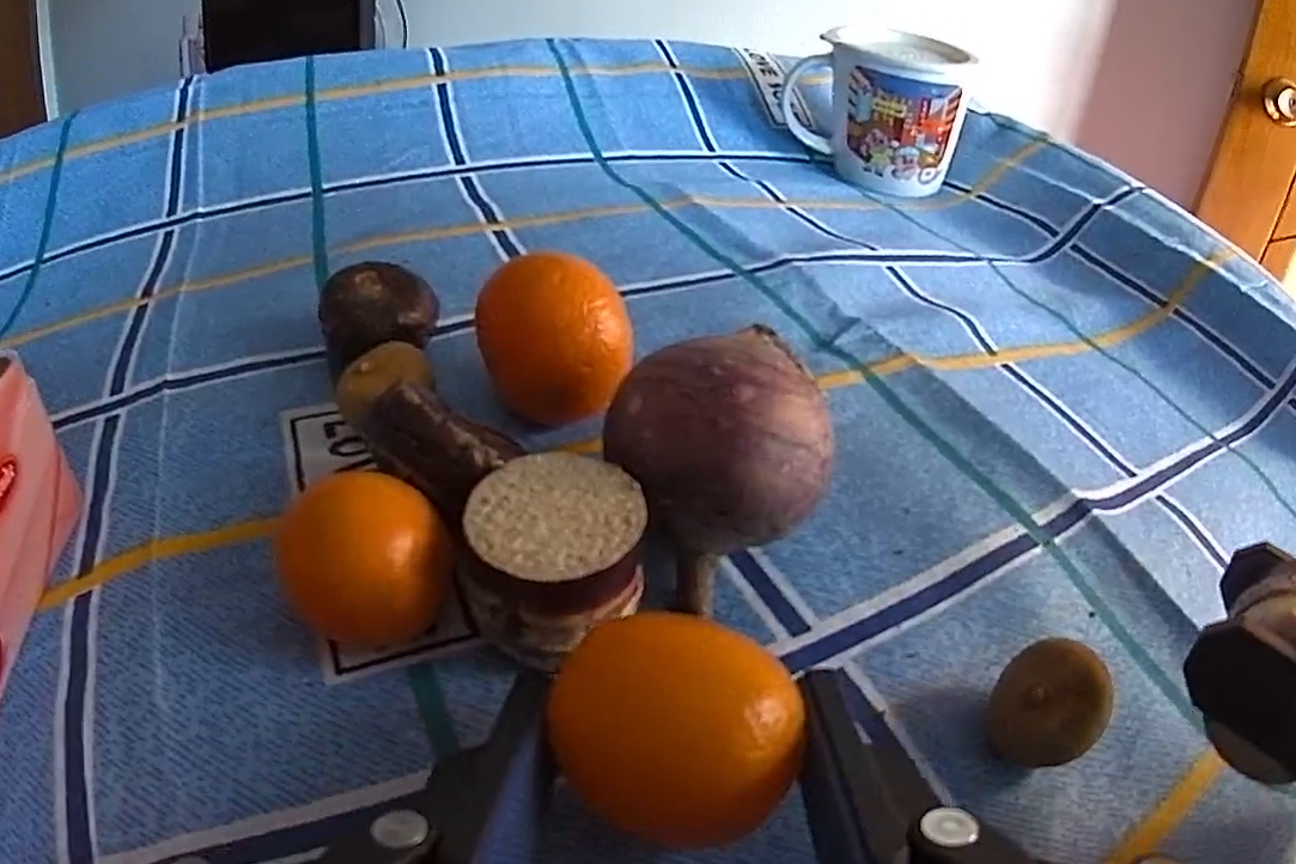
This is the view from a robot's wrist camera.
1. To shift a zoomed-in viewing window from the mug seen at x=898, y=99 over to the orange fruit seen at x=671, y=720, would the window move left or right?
Left.
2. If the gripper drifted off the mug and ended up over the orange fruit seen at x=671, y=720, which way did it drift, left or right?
Left.
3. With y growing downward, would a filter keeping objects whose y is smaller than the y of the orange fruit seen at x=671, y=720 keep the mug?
Yes.
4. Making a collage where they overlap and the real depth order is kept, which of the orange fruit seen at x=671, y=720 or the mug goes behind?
The mug.
